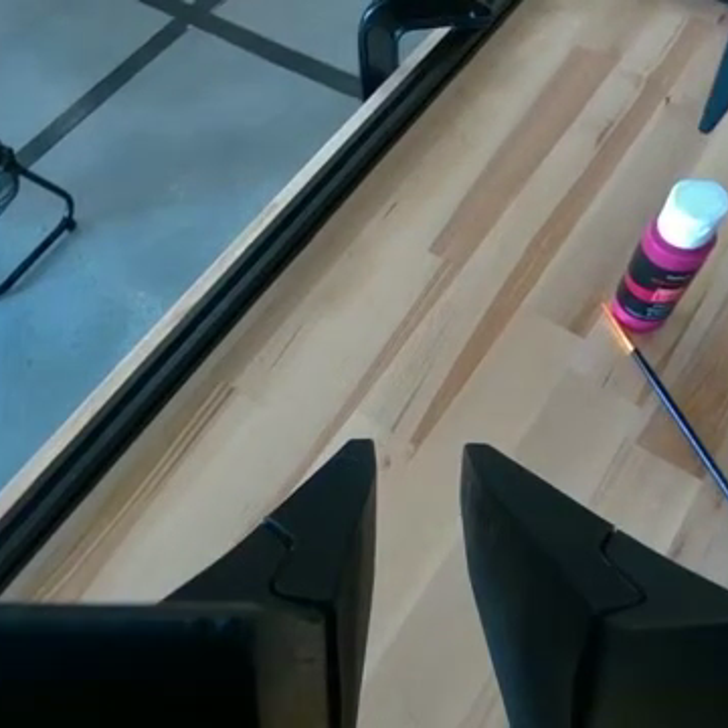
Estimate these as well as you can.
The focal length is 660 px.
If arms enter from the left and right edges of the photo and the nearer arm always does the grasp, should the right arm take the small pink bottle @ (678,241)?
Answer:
yes
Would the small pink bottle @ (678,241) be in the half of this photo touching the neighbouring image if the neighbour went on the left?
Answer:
no
